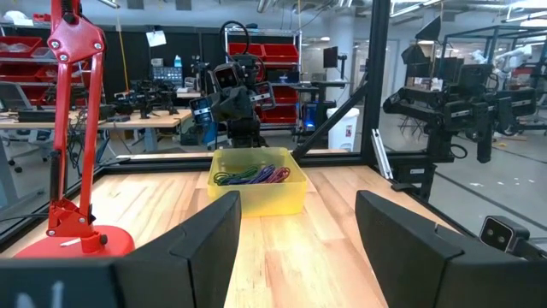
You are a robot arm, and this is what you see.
> The yellow tray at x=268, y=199 right of the gripper?
nope
> What forward advance puts the fingertips level with the yellow tray?
35.5 cm
